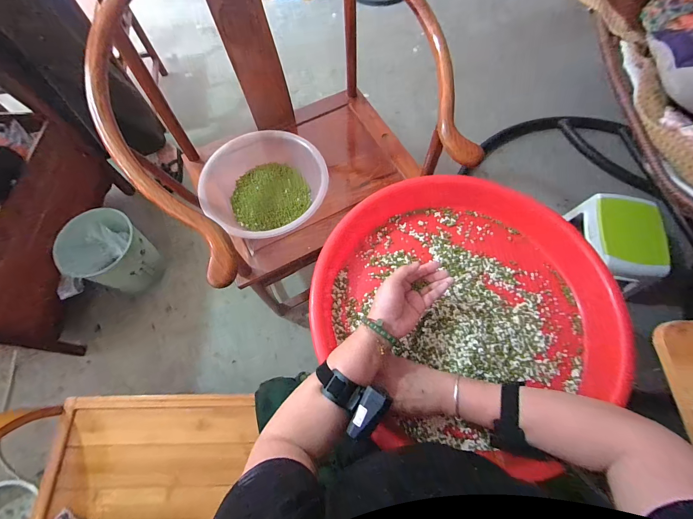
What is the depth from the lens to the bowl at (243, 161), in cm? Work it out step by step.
Edge pixels: (197, 185), (328, 185)
True span across the view ≈ 33.0 cm
Span in pixels = 328 − 197 = 131 px
Focal length ≈ 320 px
Distance from the camera = focal length × true span ÷ span in pixels = 320 × 33.0 ÷ 131 = 80.6 cm
